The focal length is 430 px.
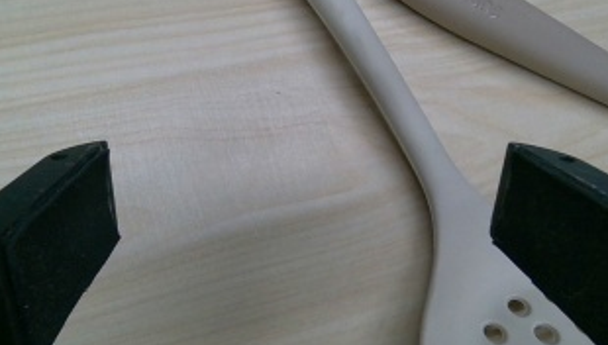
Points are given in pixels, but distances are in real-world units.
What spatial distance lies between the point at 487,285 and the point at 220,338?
0.09 metres

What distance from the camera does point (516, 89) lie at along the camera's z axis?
18.2cm

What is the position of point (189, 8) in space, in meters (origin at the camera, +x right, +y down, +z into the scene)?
(-0.048, -0.068, 0.172)

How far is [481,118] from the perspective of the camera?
175 mm

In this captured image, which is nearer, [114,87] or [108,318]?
[108,318]

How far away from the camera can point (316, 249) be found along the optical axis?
15.0 cm

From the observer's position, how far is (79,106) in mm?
153

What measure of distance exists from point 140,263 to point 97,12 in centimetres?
10.3

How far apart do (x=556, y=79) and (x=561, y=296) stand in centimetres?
12.5

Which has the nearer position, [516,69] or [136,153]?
[136,153]

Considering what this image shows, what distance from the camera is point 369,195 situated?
0.520 ft

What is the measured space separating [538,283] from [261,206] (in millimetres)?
88

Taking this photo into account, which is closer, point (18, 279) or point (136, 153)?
point (18, 279)

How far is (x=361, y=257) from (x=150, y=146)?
8.6cm

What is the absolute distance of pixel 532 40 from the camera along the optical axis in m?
0.17

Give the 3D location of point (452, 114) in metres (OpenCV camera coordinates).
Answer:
(0.059, -0.023, 0.173)

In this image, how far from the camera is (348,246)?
0.15m

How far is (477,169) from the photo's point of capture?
0.17 metres

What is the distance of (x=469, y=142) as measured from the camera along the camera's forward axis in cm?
17.1

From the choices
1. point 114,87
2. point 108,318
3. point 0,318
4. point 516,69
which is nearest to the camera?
point 0,318

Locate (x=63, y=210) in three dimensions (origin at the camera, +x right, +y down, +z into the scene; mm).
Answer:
(-43, 7, 73)

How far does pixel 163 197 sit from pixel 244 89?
2.04 inches

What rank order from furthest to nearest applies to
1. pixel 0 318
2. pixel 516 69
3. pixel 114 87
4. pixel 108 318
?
1. pixel 516 69
2. pixel 114 87
3. pixel 108 318
4. pixel 0 318
